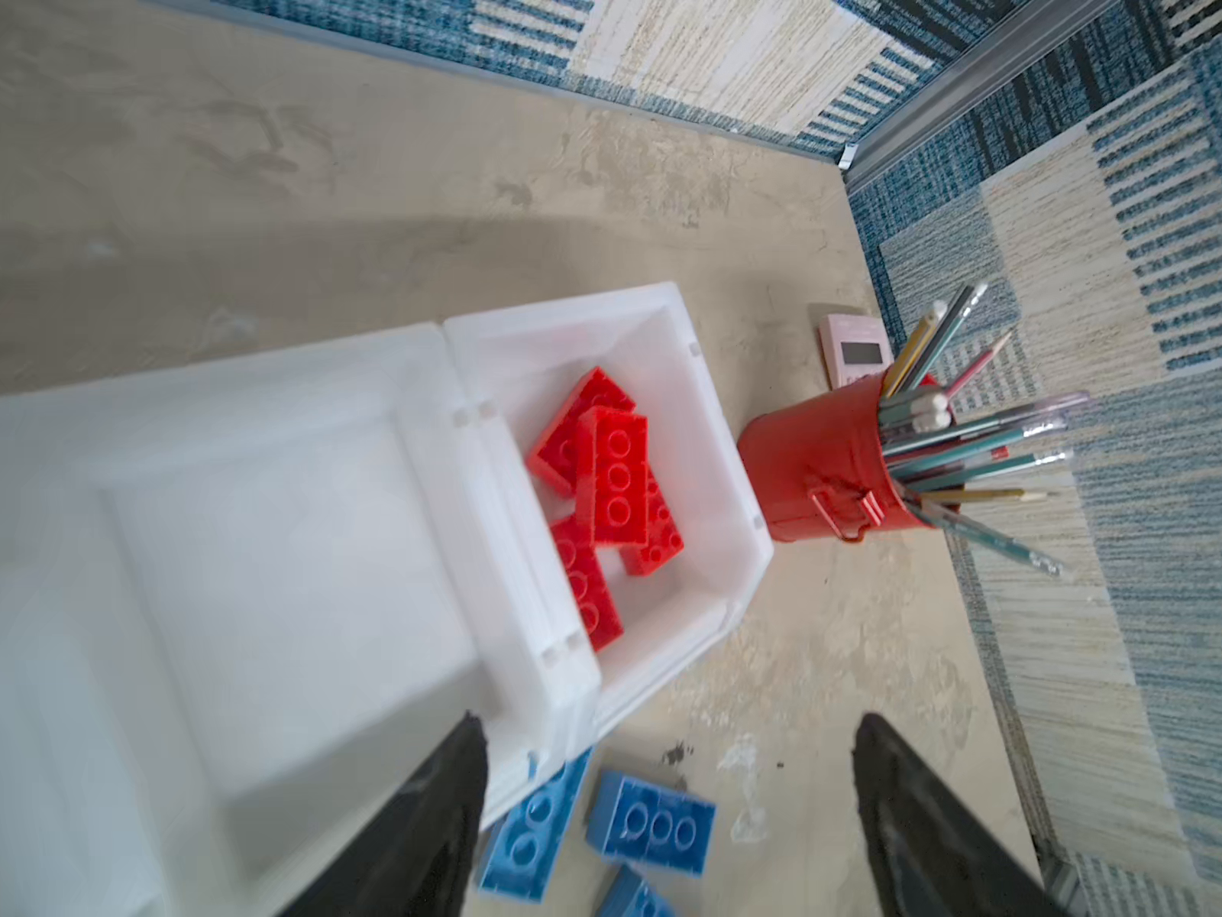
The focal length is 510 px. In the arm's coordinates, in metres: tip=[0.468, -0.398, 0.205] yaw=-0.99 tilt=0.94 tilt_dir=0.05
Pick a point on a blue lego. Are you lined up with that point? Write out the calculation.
Blue lego: at (650, 823)
Spot straight below the gripper: (440, 667)
Error right in the image ≈ 0.104 m
Error up in the image ≈ -0.073 m
Image right, in the arm's axes = (cos(yaw), sin(yaw)) = (cos(-0.99), sin(-0.99)) = (0.549, -0.836)
Image up, in the arm's axes = (-sin(yaw), cos(yaw)) = (0.836, 0.549)
Move = error right × image right + error up × image up = 0.104 × (0.549, -0.836) + (-0.073) × (0.836, 0.549) = (-0.004, -0.127) m
Target = tip + move = (0.468, -0.398) + (-0.004, -0.127) = (0.464, -0.525) m
Distance to move = √((-0.004)² + (-0.127)²) = 0.127 m
Lined up (within 0.02 m)? 0.127 ≥ 0.02, so no
